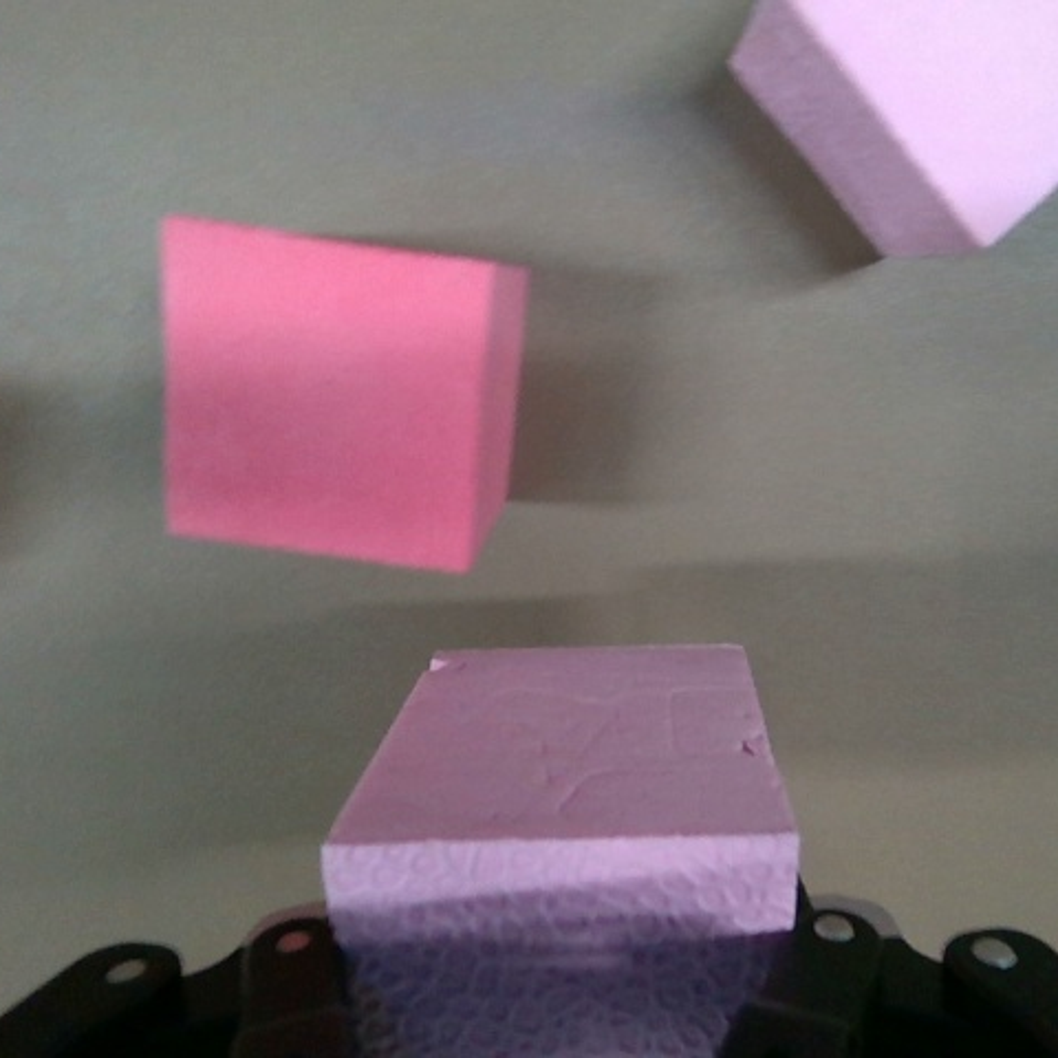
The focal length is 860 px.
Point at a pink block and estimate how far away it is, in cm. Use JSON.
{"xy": [344, 375], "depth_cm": 15.5}
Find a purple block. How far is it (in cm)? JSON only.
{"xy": [560, 854], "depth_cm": 10.6}
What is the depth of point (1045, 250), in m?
0.206
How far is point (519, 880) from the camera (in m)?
0.107
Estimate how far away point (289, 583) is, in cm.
22.9
